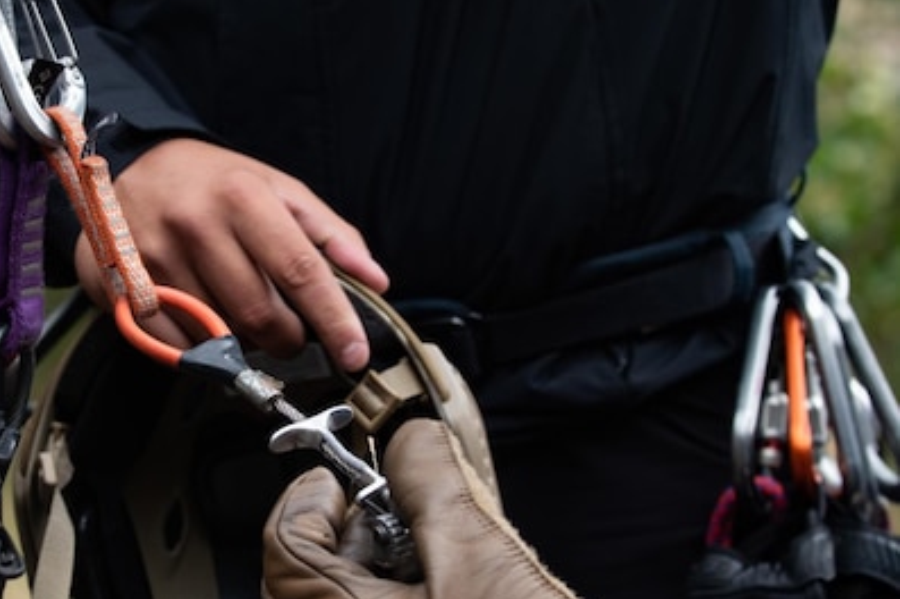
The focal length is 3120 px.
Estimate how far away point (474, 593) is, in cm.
109.1
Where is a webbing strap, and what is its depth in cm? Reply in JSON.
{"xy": [17, 248], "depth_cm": 115.3}
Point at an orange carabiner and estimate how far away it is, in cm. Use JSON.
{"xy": [799, 402], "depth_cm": 135.7}
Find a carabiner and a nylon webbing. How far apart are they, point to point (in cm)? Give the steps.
Carabiner: pixel (32, 14), depth ~ 116.2 cm
Nylon webbing: pixel (100, 216), depth ~ 114.8 cm
Difference in the image plane ~ 8.0 cm
Depth difference = 116.2 - 114.8 = 1.4 cm
Straight-line distance = sqrt(difference in the image plane**2 + depth difference**2) = sqrt(8.0**2 + 1.4**2) = 8.1 cm
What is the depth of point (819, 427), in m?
1.368
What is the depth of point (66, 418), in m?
1.362
